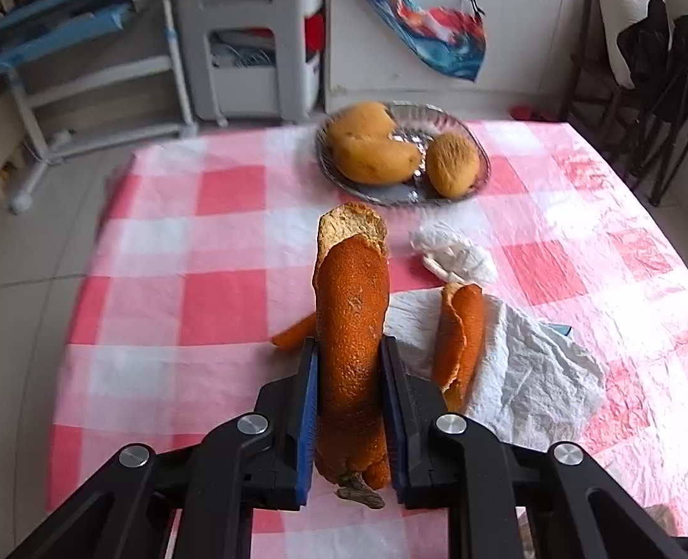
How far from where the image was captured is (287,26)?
33.26 inches

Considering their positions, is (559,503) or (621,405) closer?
(559,503)

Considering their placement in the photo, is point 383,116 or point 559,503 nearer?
point 559,503

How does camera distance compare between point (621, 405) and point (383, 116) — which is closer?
point (621, 405)

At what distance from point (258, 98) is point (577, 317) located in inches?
41.32

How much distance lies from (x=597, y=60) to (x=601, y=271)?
129.9cm

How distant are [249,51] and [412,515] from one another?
1.117 meters

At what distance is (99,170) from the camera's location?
3.397 feet

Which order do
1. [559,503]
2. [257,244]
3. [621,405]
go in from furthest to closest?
[257,244]
[621,405]
[559,503]

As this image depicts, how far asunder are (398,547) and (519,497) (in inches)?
4.69

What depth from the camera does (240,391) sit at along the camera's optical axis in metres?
0.204

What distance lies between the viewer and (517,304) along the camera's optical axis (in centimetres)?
24.3

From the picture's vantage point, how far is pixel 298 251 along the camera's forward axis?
267 millimetres

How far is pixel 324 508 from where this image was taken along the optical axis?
16.7 centimetres

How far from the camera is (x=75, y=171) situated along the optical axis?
1.034m

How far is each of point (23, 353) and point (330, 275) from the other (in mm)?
901

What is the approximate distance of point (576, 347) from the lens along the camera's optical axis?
15.7cm

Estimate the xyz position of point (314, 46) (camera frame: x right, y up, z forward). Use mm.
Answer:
(-83, 653, 956)

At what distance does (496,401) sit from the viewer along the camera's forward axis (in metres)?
0.154

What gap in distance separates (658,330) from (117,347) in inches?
14.89

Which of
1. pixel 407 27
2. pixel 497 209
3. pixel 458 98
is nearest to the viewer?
pixel 497 209

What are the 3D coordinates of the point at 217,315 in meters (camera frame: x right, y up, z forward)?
(-0.078, -0.023, 0.232)

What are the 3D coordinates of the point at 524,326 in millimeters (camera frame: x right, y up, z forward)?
(84, -23, 169)
